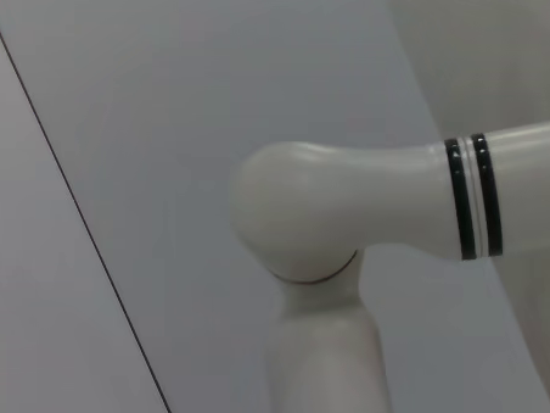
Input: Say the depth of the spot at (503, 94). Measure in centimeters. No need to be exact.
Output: 137 centimeters
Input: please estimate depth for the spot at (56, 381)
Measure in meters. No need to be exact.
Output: 0.63 meters
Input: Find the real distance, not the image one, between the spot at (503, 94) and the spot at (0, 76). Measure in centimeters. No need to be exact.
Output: 94 centimeters
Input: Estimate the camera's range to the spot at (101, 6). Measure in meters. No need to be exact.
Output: 0.72 meters
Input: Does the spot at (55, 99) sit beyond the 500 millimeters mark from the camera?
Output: yes
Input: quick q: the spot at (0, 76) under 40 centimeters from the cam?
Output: no
